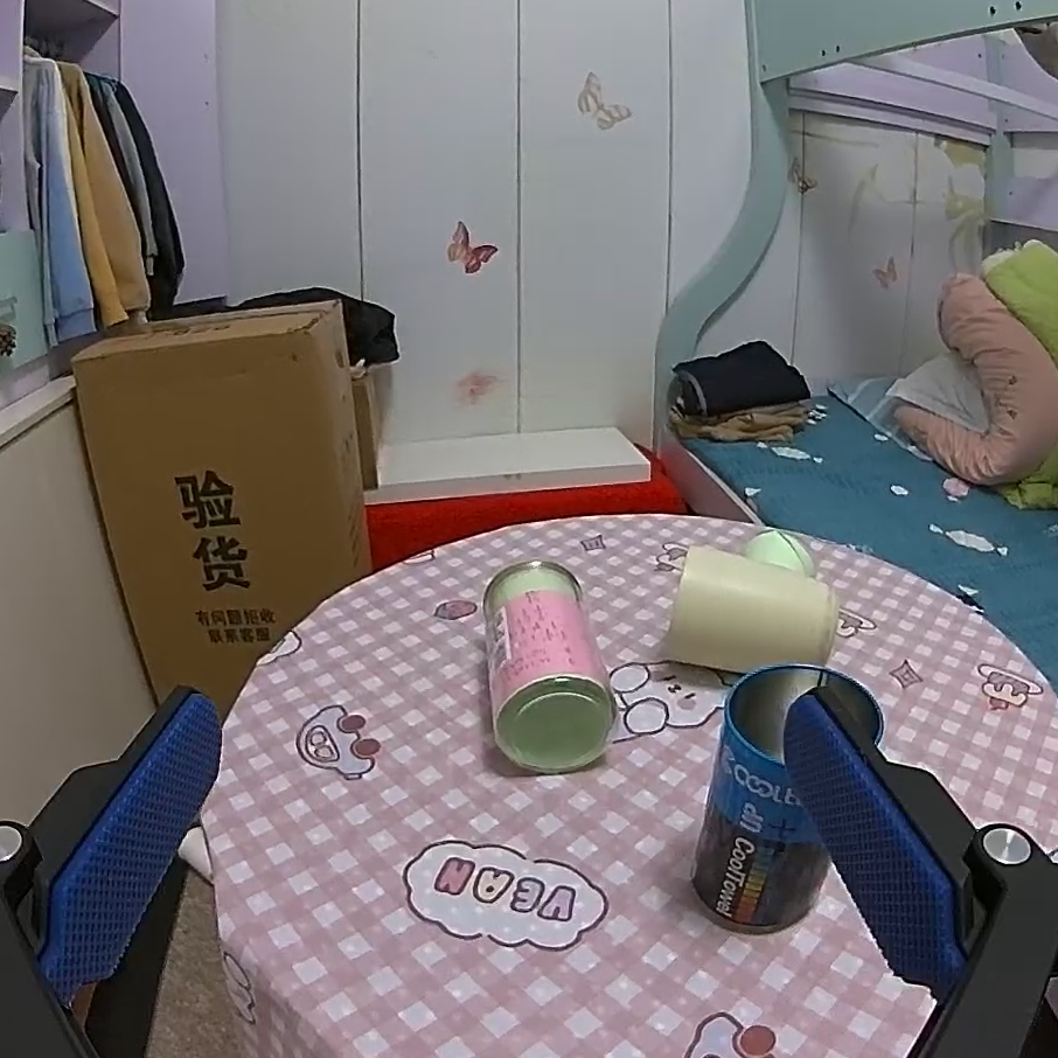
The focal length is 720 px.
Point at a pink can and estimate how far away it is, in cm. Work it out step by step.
Location: (544, 665)
Opposite edges: (487, 677), (599, 657)
Apparent size = sqrt((599 - 487)^2 + (677 - 657)^2) = 114 px
Physical size: about 6.1 cm
Distance = focal length * physical size / apparent size = 720 * 6.1 / 114 = 38.5 cm
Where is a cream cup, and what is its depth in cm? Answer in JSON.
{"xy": [747, 623], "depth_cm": 41.5}
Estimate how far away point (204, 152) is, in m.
1.46
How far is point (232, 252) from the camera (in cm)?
162.3
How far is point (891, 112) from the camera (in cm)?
162.6
